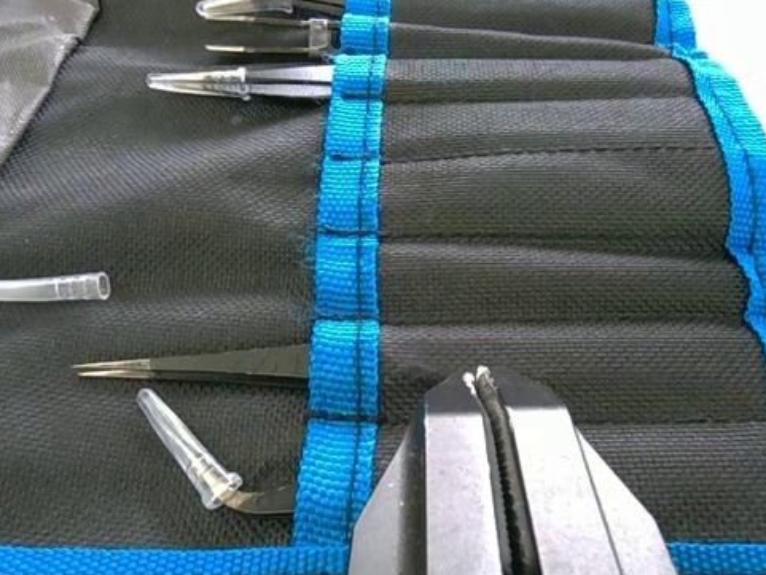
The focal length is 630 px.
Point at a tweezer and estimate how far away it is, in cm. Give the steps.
Position in the image: (269, 367)
Opposite edges: (75, 365), (308, 365)
Size in pixels = 308 - 75 = 233 px
Real size ~ 4.2 cm
Depth = focal length * real size / size in pixels = 630 * 4.2 / 233 = 11.4 cm
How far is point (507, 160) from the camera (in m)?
0.126
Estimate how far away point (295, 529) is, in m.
0.095
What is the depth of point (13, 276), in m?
0.120
